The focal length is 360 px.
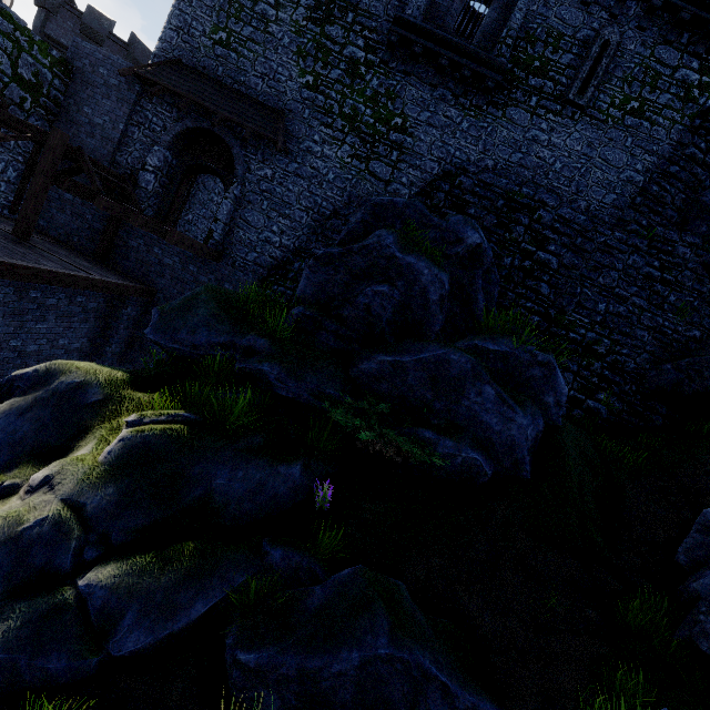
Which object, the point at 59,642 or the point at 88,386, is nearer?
the point at 59,642

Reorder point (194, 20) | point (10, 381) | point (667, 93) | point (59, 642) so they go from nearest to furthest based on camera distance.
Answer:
1. point (59, 642)
2. point (10, 381)
3. point (667, 93)
4. point (194, 20)

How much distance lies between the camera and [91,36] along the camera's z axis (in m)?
24.6

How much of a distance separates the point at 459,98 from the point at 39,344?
15.7m

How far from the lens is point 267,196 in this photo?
1301 centimetres

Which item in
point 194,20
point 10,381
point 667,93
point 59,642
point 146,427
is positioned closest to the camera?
point 59,642

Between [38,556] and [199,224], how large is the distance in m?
16.2

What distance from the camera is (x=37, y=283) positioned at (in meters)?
9.60

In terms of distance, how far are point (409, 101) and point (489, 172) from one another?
376cm

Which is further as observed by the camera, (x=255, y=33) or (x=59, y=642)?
(x=255, y=33)

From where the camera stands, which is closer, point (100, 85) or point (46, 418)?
point (46, 418)

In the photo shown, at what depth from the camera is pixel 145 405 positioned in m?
6.68

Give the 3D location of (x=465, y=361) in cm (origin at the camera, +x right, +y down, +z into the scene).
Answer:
(242, 13, 780)

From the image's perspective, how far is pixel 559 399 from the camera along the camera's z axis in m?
9.02

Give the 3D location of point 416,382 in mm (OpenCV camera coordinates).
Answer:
(1353, 597, 7801)

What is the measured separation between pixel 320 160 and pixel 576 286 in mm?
9947

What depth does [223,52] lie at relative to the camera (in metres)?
12.8

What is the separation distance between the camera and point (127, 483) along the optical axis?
5.34 meters

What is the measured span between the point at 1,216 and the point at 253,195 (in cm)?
893

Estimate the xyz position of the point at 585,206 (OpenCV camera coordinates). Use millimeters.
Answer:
(7989, -5140, 12320)

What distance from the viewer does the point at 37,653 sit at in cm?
414

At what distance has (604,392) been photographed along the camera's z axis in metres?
11.6

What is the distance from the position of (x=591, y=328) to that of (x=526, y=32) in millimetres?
10300
